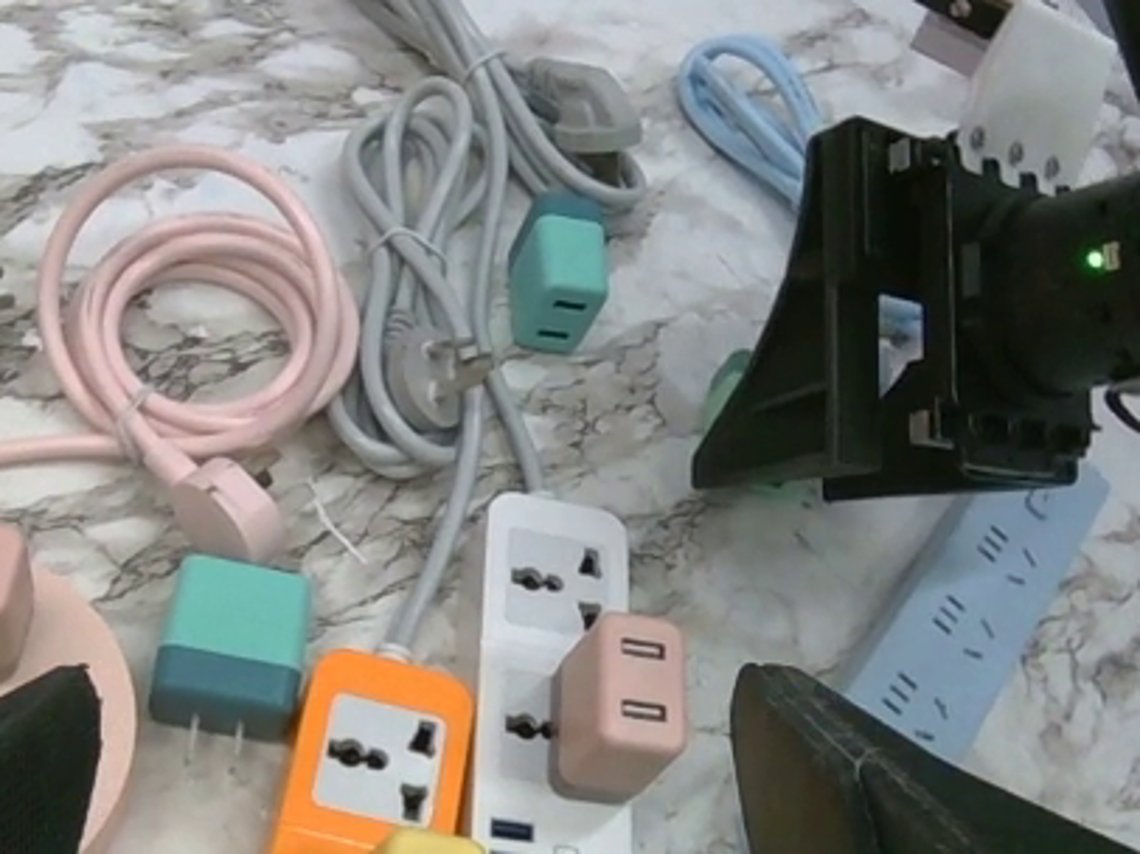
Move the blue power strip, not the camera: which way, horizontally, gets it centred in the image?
left

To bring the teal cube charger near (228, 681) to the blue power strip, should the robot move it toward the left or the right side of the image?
right

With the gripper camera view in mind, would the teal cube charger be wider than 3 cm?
yes

